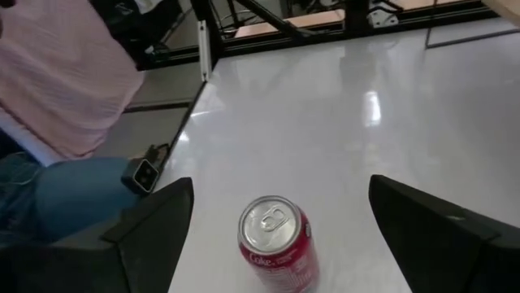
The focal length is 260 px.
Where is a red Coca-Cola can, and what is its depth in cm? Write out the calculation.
Pixel: (275, 237)
Opposite edges: (242, 253), (311, 239)
Span in pixels = √((311 − 242)² + (253 − 239)²) = 70 px
Actual span ≈ 5.9 cm
Depth = focal length × actual span ÷ span in pixels = 260 × 5.9 ÷ 70 = 21.9 cm
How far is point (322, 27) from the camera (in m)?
0.69
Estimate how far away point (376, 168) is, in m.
0.38
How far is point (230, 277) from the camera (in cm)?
32.8
